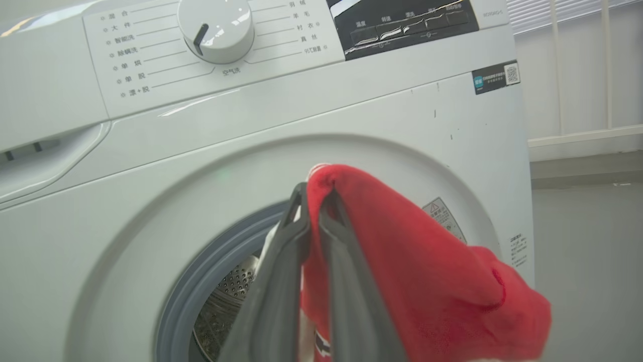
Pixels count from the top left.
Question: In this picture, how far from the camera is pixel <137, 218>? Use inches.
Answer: It's about 8.2 in away.

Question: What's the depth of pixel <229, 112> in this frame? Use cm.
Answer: Roughly 20.4 cm.

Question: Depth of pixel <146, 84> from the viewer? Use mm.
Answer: I'd estimate 188 mm.

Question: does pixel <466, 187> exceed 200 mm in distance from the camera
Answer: Yes

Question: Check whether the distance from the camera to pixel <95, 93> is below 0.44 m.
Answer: Yes

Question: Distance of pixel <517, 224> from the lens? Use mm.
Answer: It's 301 mm away.

